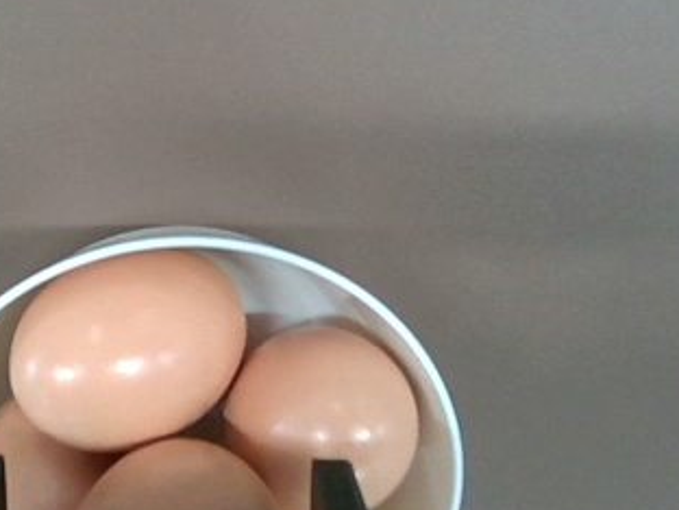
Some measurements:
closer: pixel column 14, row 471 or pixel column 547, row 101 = pixel column 14, row 471
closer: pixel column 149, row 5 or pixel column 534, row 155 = pixel column 149, row 5
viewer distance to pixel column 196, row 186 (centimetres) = 20.2
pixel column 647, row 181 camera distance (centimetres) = 22.8
